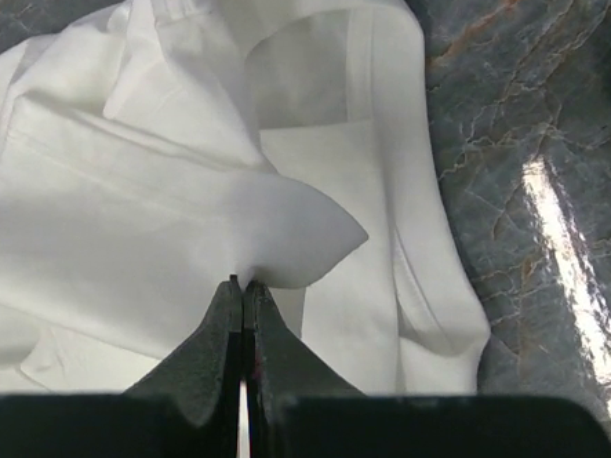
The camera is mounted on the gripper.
Q: Work out how far the point at (265, 317) is from the point at (122, 120). Give it in millimetres.
A: 137 mm
Q: depth check: the point at (262, 363) vs the point at (120, 7), which is farther
A: the point at (120, 7)
Q: Find the depth of the point at (395, 185). Give it in millimetres.
A: 223 mm
Q: is the camera less than 500 mm away from the point at (568, 217)
True or false?
A: true
Q: Checking: how far is the point at (122, 120) from my camera right now? Give it in millimetres.
A: 214 mm
